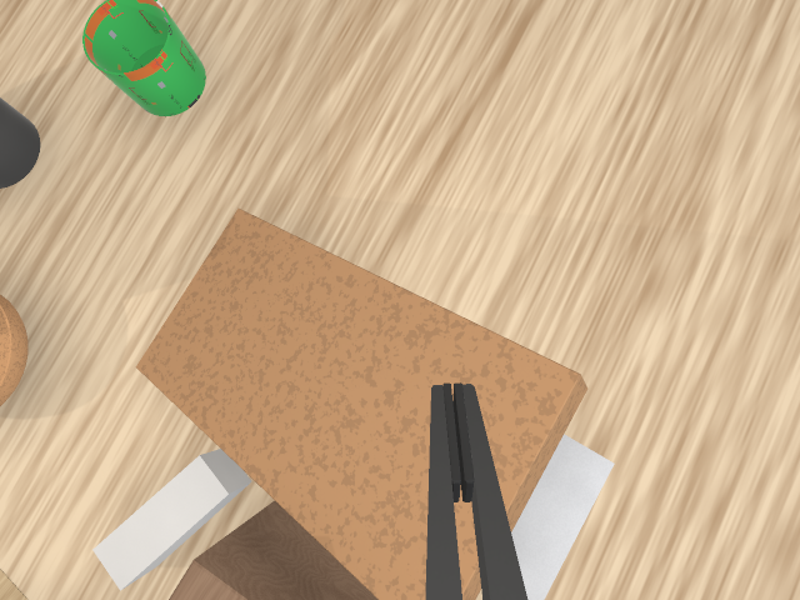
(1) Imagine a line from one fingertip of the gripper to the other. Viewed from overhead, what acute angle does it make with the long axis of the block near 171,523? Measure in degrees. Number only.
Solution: 40
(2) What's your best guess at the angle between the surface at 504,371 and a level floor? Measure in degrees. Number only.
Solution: 24
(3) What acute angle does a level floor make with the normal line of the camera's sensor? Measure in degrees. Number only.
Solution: 80
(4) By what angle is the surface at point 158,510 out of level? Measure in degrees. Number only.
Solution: 0
